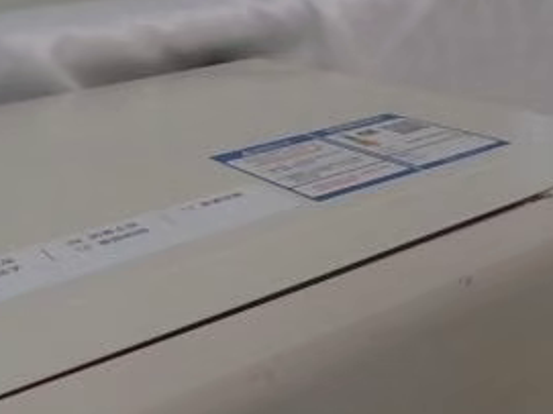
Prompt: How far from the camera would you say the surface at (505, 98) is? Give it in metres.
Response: 0.654 metres

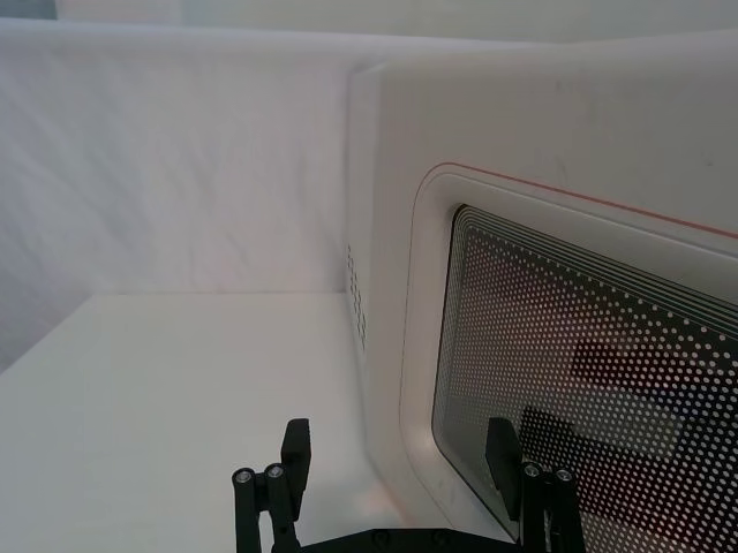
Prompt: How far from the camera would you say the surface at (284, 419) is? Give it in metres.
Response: 0.360 metres

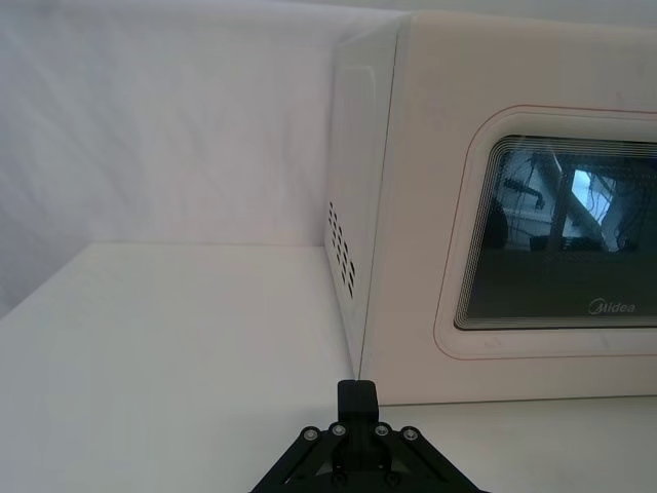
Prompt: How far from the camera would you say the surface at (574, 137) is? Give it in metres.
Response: 0.215 metres

